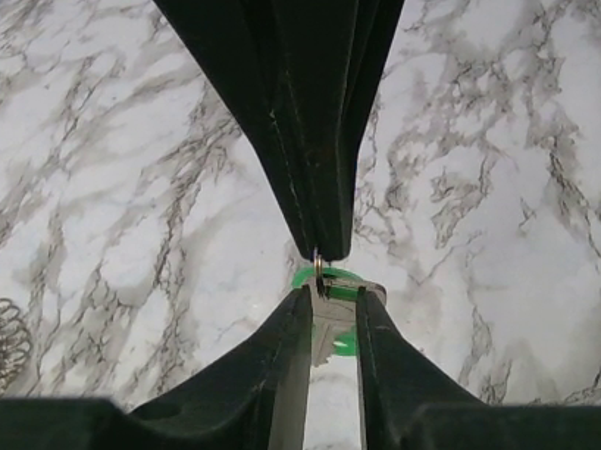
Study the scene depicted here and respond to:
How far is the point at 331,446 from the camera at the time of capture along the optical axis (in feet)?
1.06

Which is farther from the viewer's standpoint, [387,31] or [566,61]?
[566,61]

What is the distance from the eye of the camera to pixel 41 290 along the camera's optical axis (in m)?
0.44

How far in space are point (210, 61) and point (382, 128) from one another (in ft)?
1.23

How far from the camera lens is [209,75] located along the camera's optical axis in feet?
0.38

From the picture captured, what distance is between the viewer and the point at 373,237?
0.41 m

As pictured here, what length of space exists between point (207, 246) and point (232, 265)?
0.093 ft

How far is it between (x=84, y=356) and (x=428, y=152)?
28.8cm

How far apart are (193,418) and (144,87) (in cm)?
54.0

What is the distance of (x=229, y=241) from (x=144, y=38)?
30.6 centimetres

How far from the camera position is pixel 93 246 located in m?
0.46

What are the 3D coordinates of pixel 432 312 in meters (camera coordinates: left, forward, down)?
(-0.085, 0.361, 0.056)

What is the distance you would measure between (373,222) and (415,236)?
0.03 metres

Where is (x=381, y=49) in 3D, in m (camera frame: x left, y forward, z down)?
(-0.022, 0.151, -0.046)

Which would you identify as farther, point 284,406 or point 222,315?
point 222,315

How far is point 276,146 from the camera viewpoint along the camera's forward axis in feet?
0.41

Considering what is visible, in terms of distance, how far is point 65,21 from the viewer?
2.230 feet

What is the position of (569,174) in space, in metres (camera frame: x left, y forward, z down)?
(-0.198, 0.406, -0.037)

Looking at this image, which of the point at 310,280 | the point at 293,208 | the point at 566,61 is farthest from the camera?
the point at 566,61

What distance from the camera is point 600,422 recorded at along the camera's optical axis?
0.03m

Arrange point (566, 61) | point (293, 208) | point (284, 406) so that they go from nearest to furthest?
point (284, 406), point (293, 208), point (566, 61)

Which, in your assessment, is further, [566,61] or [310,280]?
[566,61]

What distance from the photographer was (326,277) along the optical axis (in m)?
0.15
